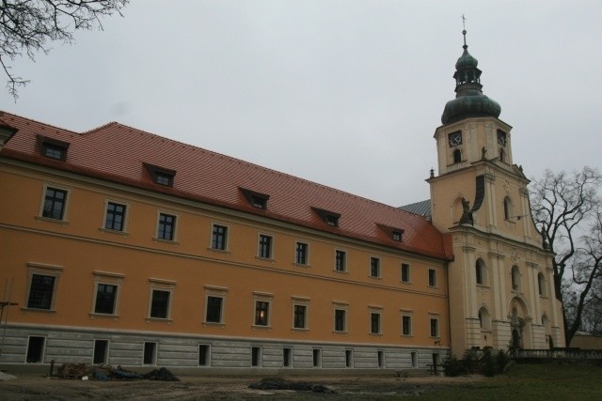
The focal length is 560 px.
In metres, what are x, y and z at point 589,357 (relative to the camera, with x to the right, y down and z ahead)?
(16.78, 9.14, 32.69)

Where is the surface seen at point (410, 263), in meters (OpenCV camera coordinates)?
(6.98, 4.01, 35.75)

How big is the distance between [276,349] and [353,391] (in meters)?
9.47

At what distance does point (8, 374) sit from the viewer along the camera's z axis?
1858 centimetres

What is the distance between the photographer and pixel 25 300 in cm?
2025

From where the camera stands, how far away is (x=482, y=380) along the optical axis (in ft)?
87.6

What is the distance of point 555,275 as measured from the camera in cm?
4659

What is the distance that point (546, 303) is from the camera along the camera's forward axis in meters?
42.8

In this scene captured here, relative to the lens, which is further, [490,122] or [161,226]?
[490,122]

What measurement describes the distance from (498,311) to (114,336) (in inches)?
1031

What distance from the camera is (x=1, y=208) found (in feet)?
67.4

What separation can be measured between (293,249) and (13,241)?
13.4 m

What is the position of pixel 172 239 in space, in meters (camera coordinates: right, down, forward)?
(-5.71, 1.72, 24.98)

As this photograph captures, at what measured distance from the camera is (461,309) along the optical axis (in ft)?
121

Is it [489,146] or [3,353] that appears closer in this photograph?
[3,353]

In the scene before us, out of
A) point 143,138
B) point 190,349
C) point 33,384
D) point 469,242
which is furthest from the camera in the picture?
point 469,242

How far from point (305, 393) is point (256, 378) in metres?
8.49

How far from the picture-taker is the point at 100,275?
73.2 feet

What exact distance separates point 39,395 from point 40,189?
35.1ft

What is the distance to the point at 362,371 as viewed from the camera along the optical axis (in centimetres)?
3058

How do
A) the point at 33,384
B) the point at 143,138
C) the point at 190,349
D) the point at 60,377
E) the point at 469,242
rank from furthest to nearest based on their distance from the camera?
the point at 469,242
the point at 143,138
the point at 190,349
the point at 60,377
the point at 33,384

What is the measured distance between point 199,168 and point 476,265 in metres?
21.0

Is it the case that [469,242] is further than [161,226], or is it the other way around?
[469,242]
